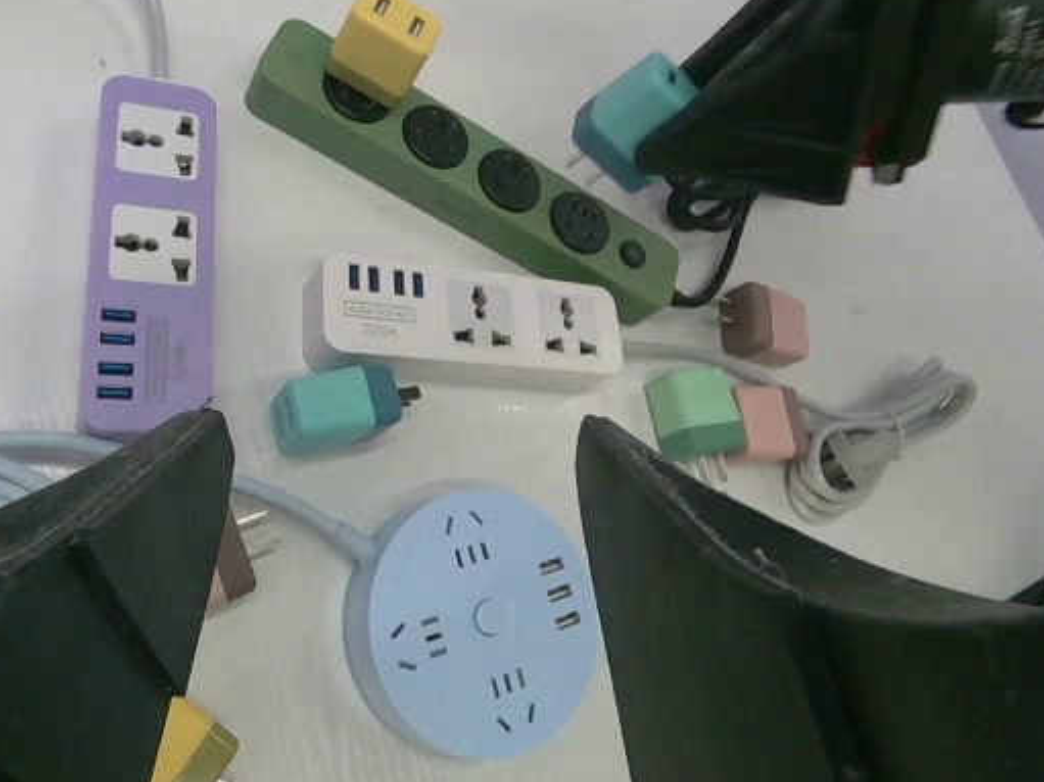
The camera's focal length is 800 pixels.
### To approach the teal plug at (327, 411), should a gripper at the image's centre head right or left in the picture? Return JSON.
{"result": "left"}

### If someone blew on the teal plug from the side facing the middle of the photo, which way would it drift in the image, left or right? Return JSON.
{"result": "left"}

